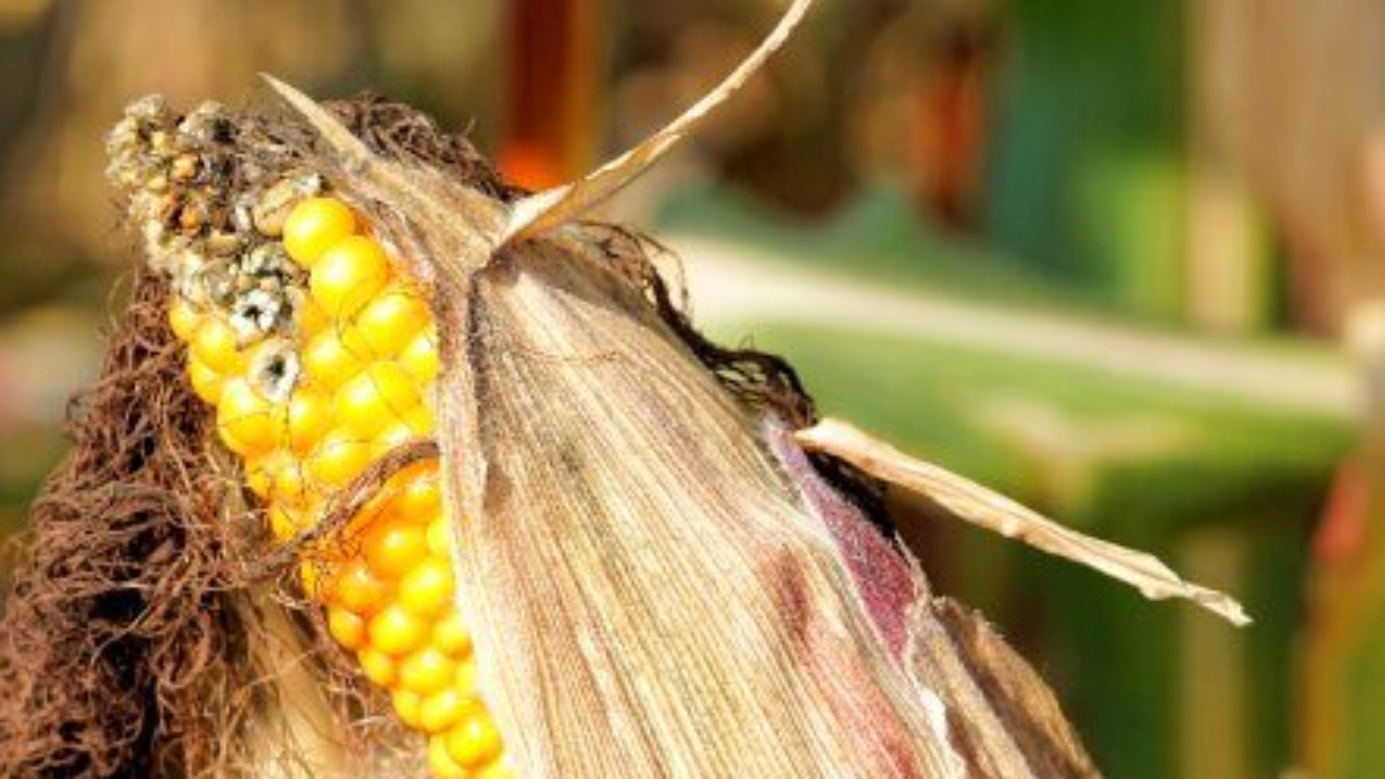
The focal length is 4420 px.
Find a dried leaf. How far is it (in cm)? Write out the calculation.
Position in the image: (1009, 516)
Endpoints: (805, 428), (1248, 620)
Size in pixels = sqrt((1248 - 805)^2 + (620 - 428)^2) = 483 px
Physical size ≈ 5.7 cm
Depth = focal length * physical size / size in pixels = 4420 * 5.7 / 483 = 52.2 cm
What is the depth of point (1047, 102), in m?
0.905
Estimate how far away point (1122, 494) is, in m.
0.764
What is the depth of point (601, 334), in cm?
52.1
